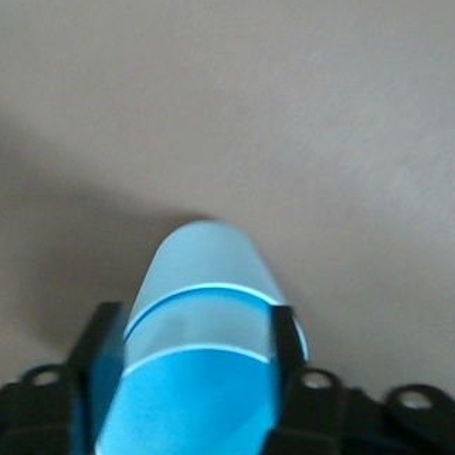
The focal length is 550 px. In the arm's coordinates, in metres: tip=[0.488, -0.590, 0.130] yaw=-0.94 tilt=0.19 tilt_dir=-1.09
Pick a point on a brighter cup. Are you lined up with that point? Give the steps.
Brighter cup: pixel (196, 430)
Going straight down, the gripper lands at: (194, 351)
Error right in the picture ~ 0.000 m
Error up in the picture ~ -0.022 m
Picture right, in the arm's axes = (cos(yaw), sin(yaw)) = (cos(-0.94), sin(-0.94)) = (0.590, -0.808)
Picture up, in the arm's axes = (-sin(yaw), cos(yaw)) = (0.808, 0.590)
Move = error right * picture right + error up * picture up = 0.000 * (0.590, -0.808) + (-0.022) * (0.808, 0.590) = (-0.018, -0.013) m
Goal = tip + move = (0.488, -0.590) + (-0.018, -0.013) = (0.470, -0.603) m
Length of the move = sqrt((-0.018)**2 + (-0.013)**2) = 0.022 m
Lined up (within 0.02 m)? 0.022 >= 0.02, so no
